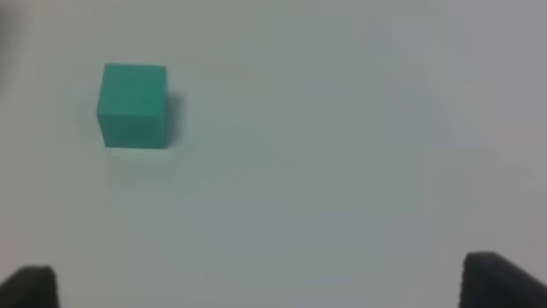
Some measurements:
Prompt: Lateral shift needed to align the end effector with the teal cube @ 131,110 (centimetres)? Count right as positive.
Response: -5.7

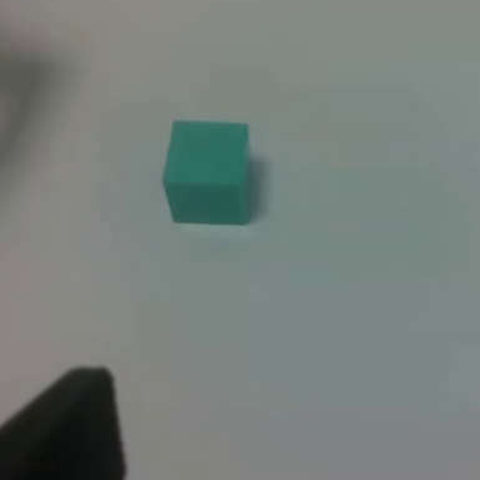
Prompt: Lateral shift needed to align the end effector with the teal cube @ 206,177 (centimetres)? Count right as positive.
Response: -5.7

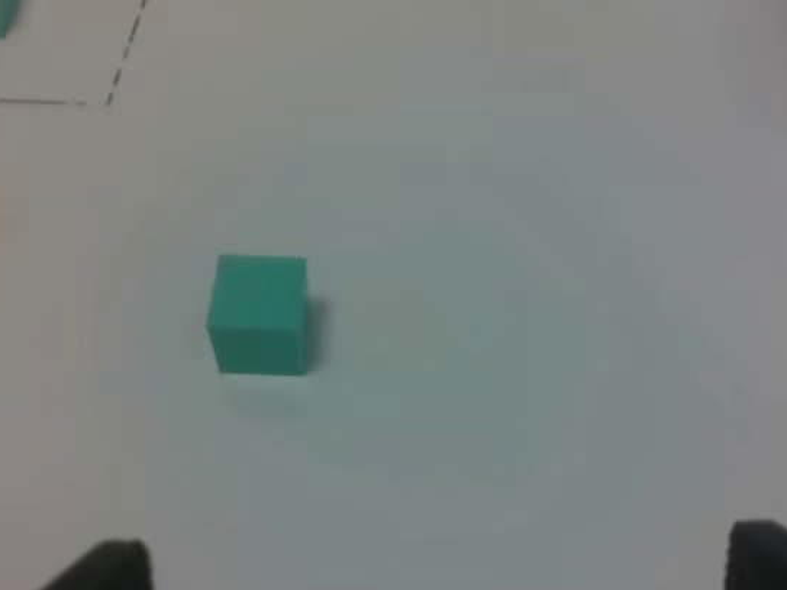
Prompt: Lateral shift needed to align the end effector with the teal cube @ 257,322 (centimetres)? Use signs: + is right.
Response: -5.7

